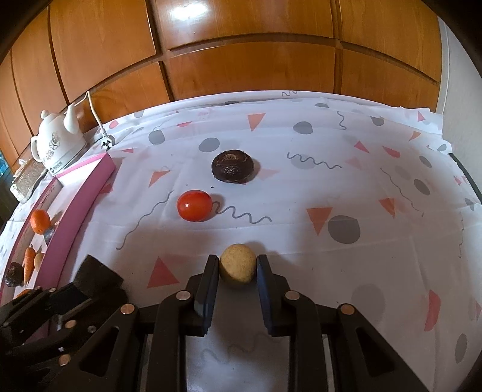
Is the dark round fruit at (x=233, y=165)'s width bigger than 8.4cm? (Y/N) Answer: N
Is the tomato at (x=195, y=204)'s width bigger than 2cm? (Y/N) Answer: Y
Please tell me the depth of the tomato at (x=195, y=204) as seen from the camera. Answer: 14.8cm
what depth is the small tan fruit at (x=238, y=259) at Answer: 10.9cm
